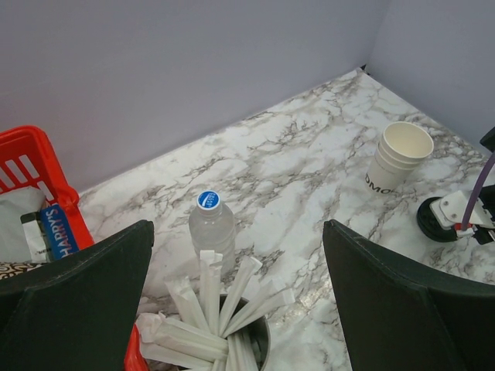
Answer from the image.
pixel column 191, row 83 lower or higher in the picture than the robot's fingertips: higher
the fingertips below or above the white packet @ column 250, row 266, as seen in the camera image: above
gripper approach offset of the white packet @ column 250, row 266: 6.2 centimetres
